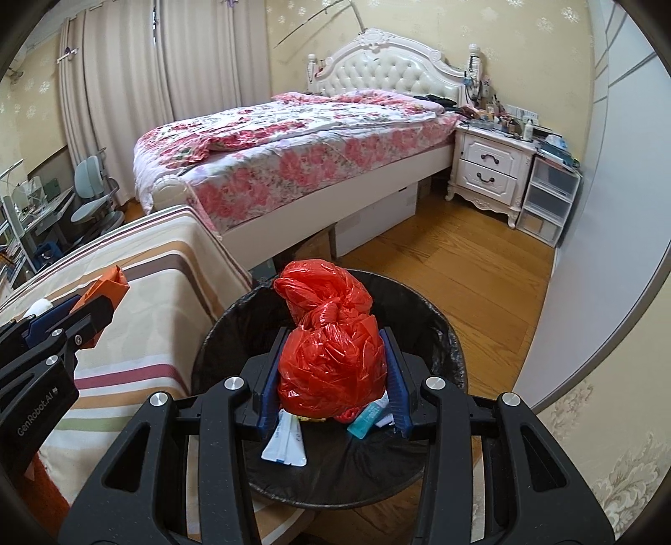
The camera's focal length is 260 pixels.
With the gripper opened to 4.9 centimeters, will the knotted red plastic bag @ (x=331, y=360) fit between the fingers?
yes
